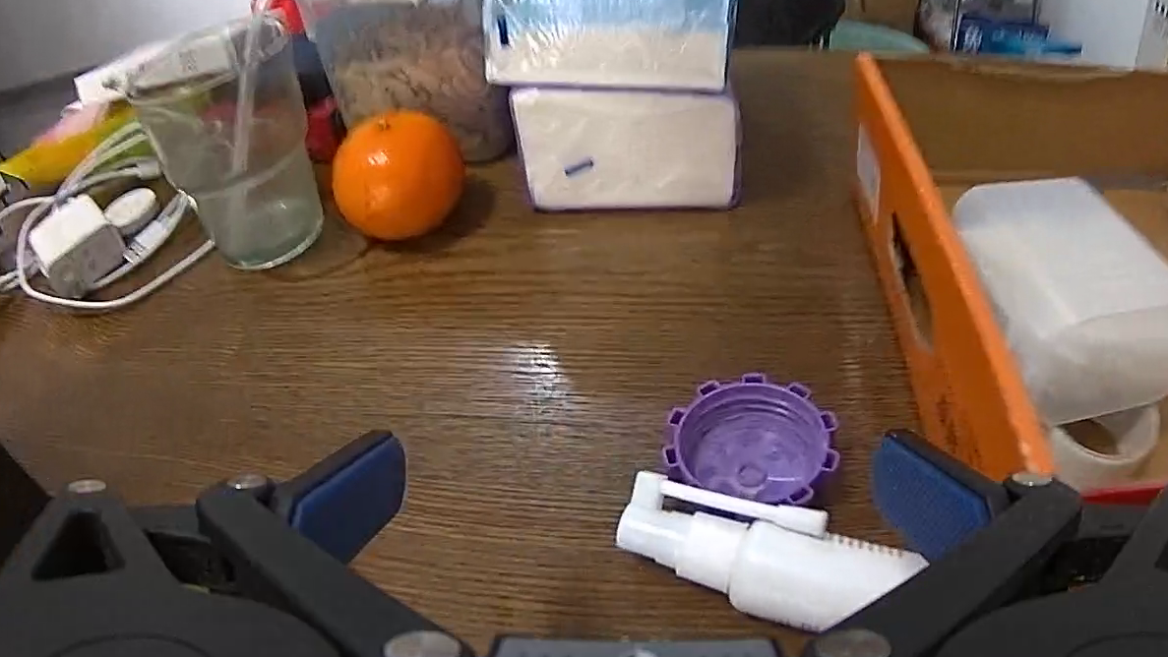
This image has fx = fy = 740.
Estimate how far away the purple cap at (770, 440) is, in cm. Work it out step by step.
True span ≈ 5.6 cm
Opposite edges: (669, 415), (839, 458)
Apparent span = √((839 - 669)² + (458 - 415)²) = 175 px
Depth = focal length · true span / apparent span = 740 · 5.6 / 175 = 23.7 cm
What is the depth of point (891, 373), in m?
0.262
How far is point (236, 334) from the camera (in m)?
0.303
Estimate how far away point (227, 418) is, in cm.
26.4
